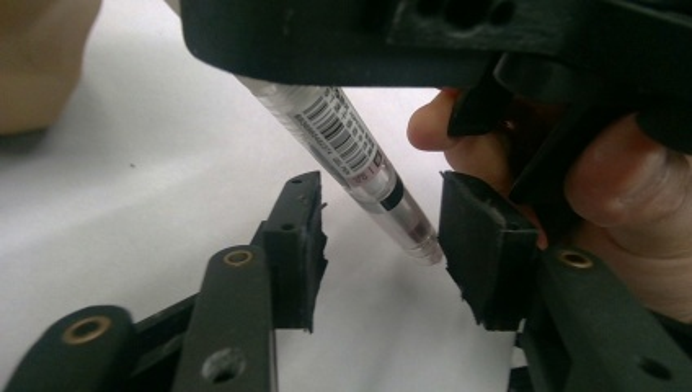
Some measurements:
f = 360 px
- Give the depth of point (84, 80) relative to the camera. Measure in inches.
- Depth: 4.8 in.
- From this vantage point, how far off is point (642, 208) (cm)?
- Close to 6.1 cm.
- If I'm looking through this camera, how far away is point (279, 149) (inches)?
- Its depth is about 6.6 in.
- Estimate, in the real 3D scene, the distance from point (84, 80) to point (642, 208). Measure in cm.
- Roughly 16.1 cm.
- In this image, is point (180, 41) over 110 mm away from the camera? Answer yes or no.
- yes
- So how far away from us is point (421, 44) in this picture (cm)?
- Close to 3.9 cm.
